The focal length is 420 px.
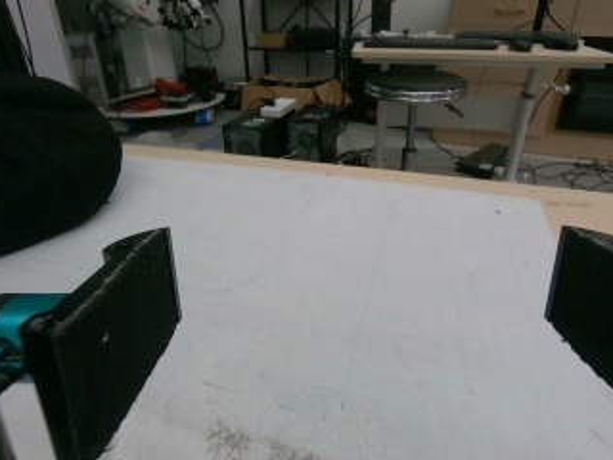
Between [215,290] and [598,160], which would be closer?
[215,290]

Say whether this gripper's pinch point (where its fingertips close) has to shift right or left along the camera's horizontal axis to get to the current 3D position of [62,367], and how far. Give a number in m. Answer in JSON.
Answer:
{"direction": "left", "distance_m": 0.045}

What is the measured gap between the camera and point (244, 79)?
10.293ft

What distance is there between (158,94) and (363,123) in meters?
1.373

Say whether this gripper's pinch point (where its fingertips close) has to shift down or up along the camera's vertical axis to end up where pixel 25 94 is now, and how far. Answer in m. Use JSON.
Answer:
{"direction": "up", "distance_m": 0.114}

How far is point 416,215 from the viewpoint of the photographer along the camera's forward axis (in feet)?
1.129

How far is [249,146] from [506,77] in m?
1.369

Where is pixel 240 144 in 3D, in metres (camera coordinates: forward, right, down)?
(1.636, -0.257, -0.333)

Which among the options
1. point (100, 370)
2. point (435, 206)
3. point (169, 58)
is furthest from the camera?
point (169, 58)

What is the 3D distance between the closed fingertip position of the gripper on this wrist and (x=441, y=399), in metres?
0.116

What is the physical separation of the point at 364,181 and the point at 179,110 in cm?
253.1

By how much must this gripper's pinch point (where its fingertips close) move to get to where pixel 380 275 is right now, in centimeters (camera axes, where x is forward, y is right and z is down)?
(16.1, 3.7, 2.3)

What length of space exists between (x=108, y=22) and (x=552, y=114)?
2.713 meters

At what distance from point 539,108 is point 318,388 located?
95.41 inches

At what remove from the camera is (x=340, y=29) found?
2.811 m

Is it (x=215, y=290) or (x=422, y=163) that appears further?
(x=422, y=163)

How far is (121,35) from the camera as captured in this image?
2737mm

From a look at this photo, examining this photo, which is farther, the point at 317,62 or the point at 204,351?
the point at 317,62

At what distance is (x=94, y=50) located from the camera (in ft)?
8.756

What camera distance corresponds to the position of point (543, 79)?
1993 mm

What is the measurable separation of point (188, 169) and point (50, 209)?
0.509 feet

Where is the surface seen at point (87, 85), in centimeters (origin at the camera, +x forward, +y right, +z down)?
(267.3, -139.4, -92.2)

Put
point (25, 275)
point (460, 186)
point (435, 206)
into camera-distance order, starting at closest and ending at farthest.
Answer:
point (25, 275) → point (435, 206) → point (460, 186)

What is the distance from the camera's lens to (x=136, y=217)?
35.1 centimetres

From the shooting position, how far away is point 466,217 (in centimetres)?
34.0

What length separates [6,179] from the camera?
0.296 m

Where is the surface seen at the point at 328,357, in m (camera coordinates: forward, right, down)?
(0.213, 0.011, 0.065)
